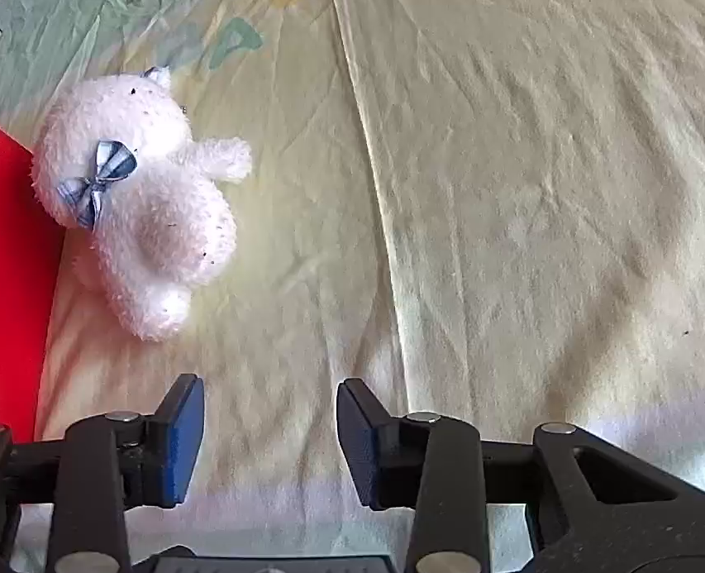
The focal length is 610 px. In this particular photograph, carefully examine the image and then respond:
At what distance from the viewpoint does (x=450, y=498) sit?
75 mm

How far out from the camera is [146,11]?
15.46 inches

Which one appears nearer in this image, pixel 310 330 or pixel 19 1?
pixel 310 330

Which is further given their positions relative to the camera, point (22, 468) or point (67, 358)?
point (67, 358)

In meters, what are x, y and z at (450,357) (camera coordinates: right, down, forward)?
(0.032, 0.023, 0.200)

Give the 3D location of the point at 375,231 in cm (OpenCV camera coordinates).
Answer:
(0.9, -2.1, 23.3)

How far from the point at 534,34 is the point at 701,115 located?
0.08m

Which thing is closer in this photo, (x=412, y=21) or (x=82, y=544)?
(x=82, y=544)

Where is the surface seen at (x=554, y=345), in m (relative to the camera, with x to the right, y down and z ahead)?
(0.063, 0.019, 0.186)

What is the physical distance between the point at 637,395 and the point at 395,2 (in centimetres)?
21.3

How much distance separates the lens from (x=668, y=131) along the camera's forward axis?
19.3 cm

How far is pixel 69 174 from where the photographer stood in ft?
0.80

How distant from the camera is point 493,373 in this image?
19.1 centimetres

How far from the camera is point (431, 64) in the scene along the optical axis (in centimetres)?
25.3

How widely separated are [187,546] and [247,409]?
0.06 m

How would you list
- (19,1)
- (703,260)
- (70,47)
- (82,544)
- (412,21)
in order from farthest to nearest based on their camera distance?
1. (19,1)
2. (70,47)
3. (412,21)
4. (703,260)
5. (82,544)

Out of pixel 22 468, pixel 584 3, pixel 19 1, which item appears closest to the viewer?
pixel 22 468

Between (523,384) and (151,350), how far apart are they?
158mm

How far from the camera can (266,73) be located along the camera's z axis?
299mm

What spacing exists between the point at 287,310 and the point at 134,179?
0.08 metres

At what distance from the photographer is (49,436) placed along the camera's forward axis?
0.851 ft

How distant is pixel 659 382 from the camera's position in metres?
0.17

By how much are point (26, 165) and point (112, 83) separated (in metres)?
0.10
